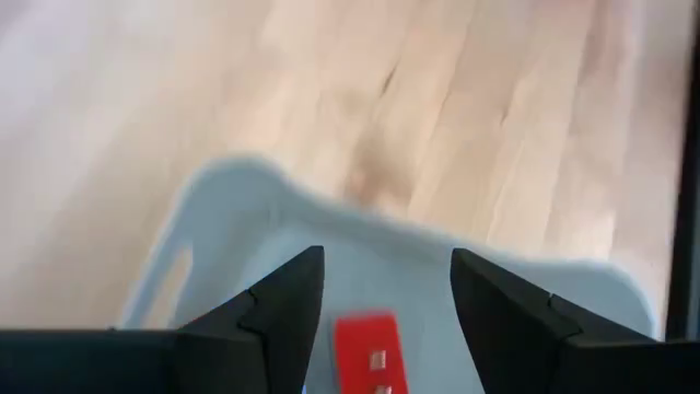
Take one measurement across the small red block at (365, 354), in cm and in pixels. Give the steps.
Real size ≈ 2.9 cm
Edge pixels: (335, 359), (401, 350)
Size in the image = sqrt((401 - 335)^2 + (359 - 350)^2) = 67 px
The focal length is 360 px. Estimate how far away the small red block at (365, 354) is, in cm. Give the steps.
Depth = focal length * real size / size in the image = 360 * 2.9 / 67 = 15.6 cm
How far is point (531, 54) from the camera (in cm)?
28.0
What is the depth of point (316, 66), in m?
0.250
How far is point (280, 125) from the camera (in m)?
0.234
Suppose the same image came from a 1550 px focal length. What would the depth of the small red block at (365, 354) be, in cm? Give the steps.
Depth = focal length * real size / size in the image = 1550 * 2.9 / 67 = 67.1 cm
